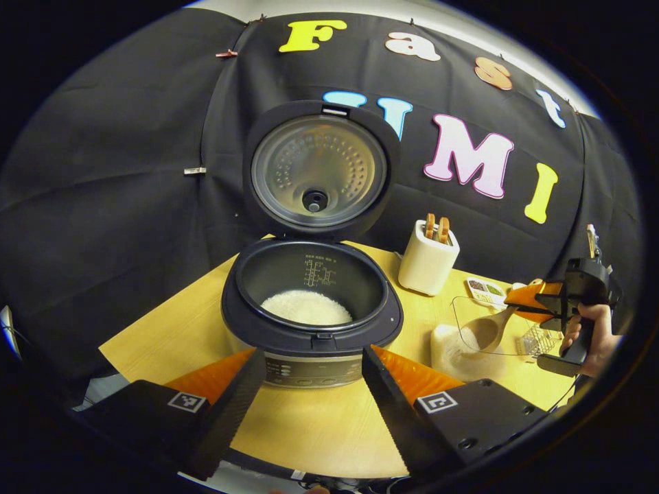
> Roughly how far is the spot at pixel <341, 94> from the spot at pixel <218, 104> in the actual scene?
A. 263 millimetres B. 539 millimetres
B
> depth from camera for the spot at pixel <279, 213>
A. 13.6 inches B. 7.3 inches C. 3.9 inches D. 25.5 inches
A
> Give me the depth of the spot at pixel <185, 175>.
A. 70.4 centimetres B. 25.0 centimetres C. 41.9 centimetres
A
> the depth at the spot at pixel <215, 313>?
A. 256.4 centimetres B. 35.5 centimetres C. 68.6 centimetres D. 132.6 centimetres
B
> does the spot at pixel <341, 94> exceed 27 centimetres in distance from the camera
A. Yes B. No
A
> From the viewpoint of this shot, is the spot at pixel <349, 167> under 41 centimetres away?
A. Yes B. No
A
